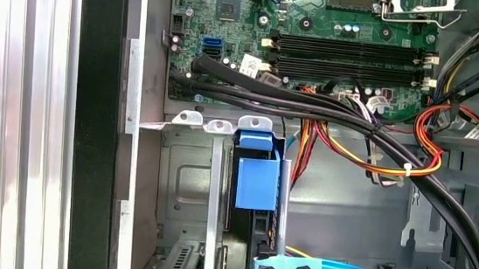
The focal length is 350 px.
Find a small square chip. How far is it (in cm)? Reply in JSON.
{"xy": [227, 5], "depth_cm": 30.9}
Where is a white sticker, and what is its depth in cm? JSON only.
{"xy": [251, 64], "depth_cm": 24.6}
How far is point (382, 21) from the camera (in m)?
0.319
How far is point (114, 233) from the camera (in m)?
0.162
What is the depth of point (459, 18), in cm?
30.1
